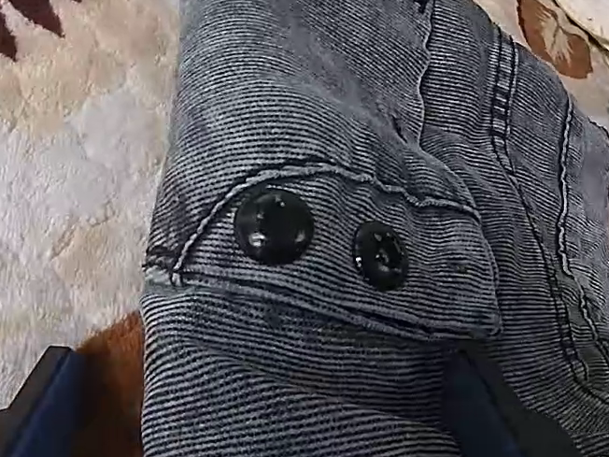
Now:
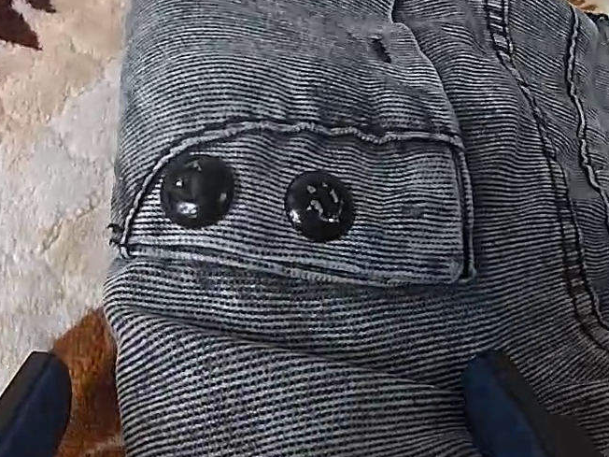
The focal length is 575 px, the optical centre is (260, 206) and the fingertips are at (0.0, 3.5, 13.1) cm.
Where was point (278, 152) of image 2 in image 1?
[347, 198]
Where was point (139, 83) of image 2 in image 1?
[208, 102]
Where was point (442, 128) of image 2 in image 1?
[466, 198]
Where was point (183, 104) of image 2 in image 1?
[262, 133]
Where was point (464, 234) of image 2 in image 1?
[496, 293]
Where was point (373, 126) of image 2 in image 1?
[414, 189]
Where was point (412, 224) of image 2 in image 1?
[458, 279]
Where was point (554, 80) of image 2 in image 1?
[546, 164]
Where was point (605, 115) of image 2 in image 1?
[588, 202]
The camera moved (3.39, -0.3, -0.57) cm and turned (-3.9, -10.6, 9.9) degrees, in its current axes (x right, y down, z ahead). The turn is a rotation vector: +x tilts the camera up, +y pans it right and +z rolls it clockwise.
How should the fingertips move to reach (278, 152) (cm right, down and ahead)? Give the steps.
Same point in image 1: (347, 198)
Lens distortion: small
With the camera's turn undone = (347, 198) rotated by (3.9, 10.6, -9.9) degrees = (454, 132)
Parallax in x = 454 - 278 = 176 px
Pixels from centre = 454 - 260 = 194 px
Depth = (focal length · move right - pixels from centre · move ahead) / parallax = (575 · 3.39 - 194 · (-0.57)) / 176 = (1949.25 - (-110.58)) / 176 = 2059.83 / 176 = 11.7 cm
Right of the camera = (x - centre x) · depth / focal length = (278 - 260) · 11.7 / 575 = 0.4 cm
Down from the camera = (y - centre y) · depth / focal length = (152 - 206) · 11.7 / 575 = -1.1 cm
Offset = (right, down, depth) - fingertips = (0.4, -1.1, 11.7) - (0.0, 3.5, 13.1) = (0.4, -4.6, -1.4) cm
If I closed now, would that point be between the fingertips? no
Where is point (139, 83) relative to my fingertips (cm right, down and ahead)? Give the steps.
Same point in image 1: (208, 102)
Lens distortion: small
With the camera's turn undone = (208, 102) rotated by (3.9, 10.6, -9.9) degrees = (293, 63)
Parallax in x = 293 - 139 = 154 px
Pixels from centre = 293 - 260 = 33 px
Depth = (focal length · move right - pixels from centre · move ahead) / parallax = (575 · 3.39 - 33 · (-0.57)) / 154 = (1949.25 - (-18.81)) / 154 = 1968.06 / 154 = 12.8 cm
Right of the camera = (x - centre x) · depth / focal length = (139 - 260) · 12.8 / 575 = -2.7 cm
Down from the camera = (y - centre y) · depth / focal length = (83 - 206) · 12.8 / 575 = -2.7 cm
Offset = (right, down, depth) - fingertips = (-2.7, -2.7, 12.8) - (0.0, 3.5, 13.1) = (-2.7, -6.2, -0.3) cm
If I closed now, would that point be between the fingertips? no
